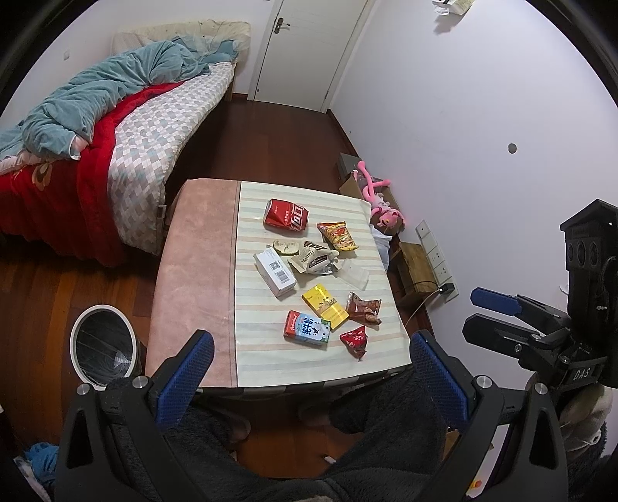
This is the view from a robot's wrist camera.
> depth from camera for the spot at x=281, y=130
Roughly 179.4 cm from the viewpoint.
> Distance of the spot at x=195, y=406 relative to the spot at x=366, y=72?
It comes to 238.4 cm.
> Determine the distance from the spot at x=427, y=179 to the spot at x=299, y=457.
About 136.4 cm apart.
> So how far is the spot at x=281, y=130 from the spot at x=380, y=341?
About 188.4 cm.
